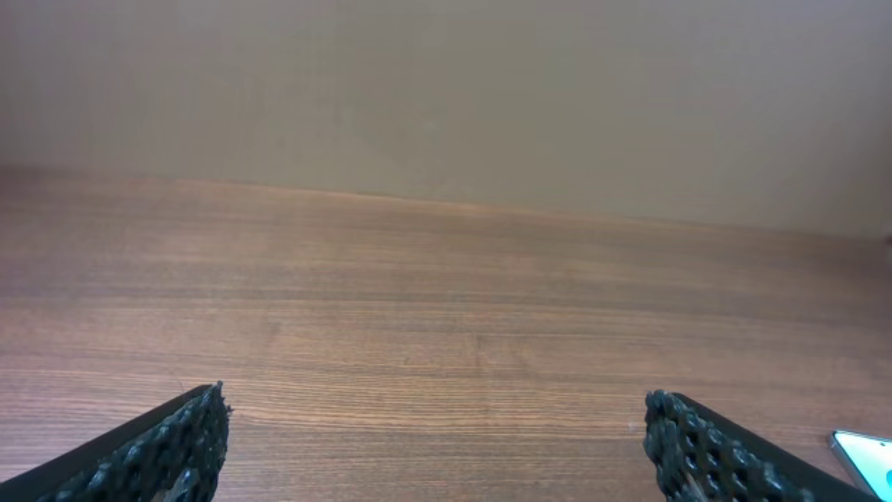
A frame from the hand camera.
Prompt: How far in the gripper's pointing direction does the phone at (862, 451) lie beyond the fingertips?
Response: ~6.1 inches

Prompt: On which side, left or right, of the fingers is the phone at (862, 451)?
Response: right

